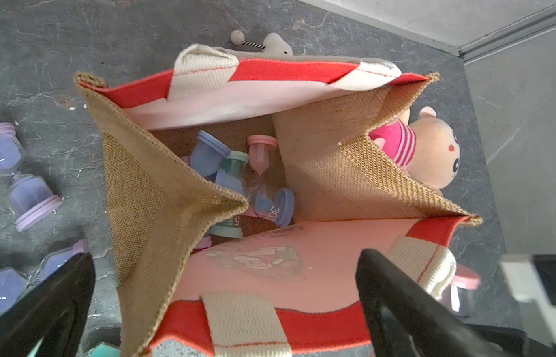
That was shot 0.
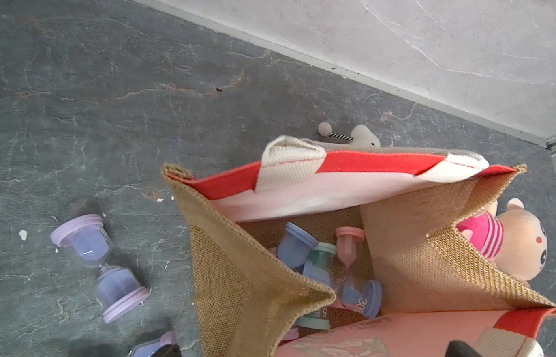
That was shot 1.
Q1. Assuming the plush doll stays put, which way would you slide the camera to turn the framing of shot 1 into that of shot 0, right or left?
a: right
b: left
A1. a

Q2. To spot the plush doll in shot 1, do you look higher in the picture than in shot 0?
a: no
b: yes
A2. a

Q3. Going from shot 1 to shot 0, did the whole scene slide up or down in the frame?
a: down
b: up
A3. b

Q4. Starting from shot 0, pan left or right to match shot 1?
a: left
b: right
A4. a

